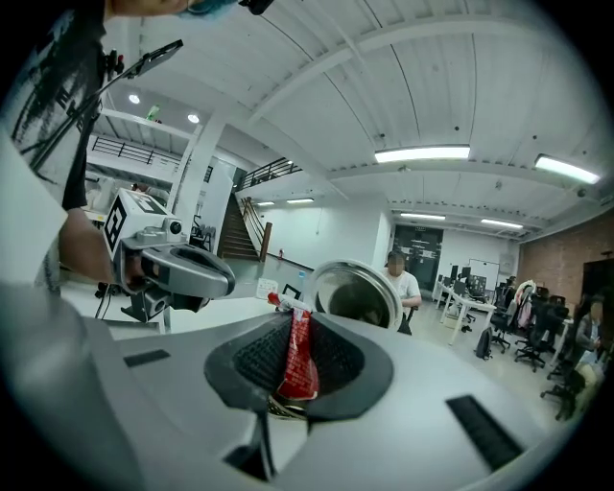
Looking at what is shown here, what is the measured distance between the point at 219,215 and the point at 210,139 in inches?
94.05

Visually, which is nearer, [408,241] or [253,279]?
[253,279]

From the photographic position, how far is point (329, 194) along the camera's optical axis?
457.0 centimetres

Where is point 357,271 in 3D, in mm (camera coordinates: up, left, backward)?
(-34, -58, -157)

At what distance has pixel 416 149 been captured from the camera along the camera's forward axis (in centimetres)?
126.5

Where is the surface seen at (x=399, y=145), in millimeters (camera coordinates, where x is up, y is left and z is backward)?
(1298, -1252, -1516)

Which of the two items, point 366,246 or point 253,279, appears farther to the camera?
point 366,246

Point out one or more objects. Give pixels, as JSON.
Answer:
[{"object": "kettle", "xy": [357, 295]}, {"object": "tea bag", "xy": [299, 369]}]

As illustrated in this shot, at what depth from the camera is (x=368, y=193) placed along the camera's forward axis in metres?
3.767

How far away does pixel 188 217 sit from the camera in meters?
1.378

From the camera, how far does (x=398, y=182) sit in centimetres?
280.8

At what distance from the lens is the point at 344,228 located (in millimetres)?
4128

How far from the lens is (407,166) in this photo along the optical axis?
1822 millimetres

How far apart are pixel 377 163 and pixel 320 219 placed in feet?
8.518

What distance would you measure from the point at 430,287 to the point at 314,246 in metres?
4.307

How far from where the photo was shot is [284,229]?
18.782ft

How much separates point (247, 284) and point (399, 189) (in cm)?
394.8

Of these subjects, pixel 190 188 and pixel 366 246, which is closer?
pixel 190 188
